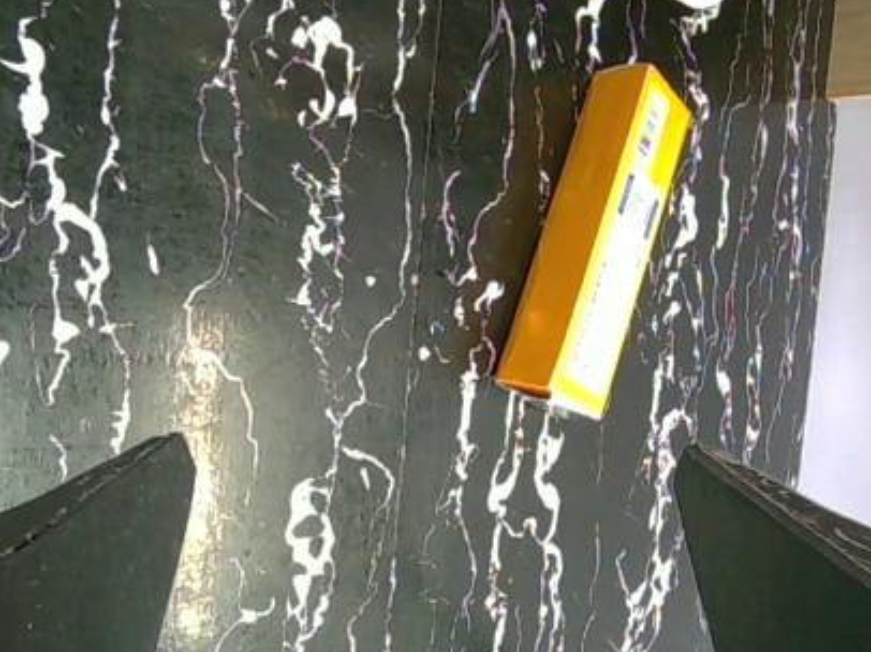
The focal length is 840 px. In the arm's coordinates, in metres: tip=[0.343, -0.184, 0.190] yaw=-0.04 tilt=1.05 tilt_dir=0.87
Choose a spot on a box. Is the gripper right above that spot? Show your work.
Box: pixel (571, 320)
Going straight down, the gripper lands at: (37, 368)
Offset right in the picture ~ 0.240 m
Offset up in the picture ~ 0.009 m
Picture right, in the arm's axes = (cos(yaw), sin(yaw)) = (cos(-0.04), sin(-0.04)) = (0.999, -0.040)
Picture up, in the arm's axes = (-sin(yaw), cos(yaw)) = (0.040, 0.999)
Move = offset right * picture right + offset up * picture up = 0.240 * (0.999, -0.040) + 0.009 * (0.040, 0.999) = (0.240, -0.001) m
New position = tip + move = (0.343, -0.184) + (0.240, -0.001) = (0.583, -0.185) m
Distance to move = sqrt(0.240**2 + (-0.001)**2) = 0.240 m
Lined up (within 0.02 m)? 0.240 >= 0.02, so no
